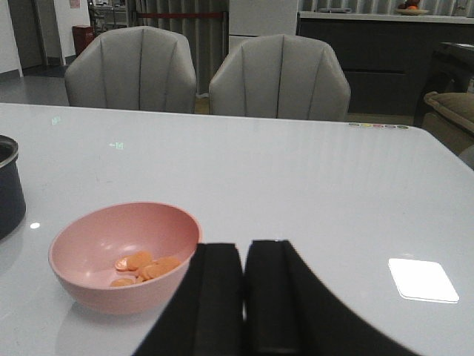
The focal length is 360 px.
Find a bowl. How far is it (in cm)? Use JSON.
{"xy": [112, 233], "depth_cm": 38.8}
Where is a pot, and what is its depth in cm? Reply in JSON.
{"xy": [12, 200], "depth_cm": 43.3}
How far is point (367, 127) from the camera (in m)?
0.844
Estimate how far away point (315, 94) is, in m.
1.254
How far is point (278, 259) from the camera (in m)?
0.108
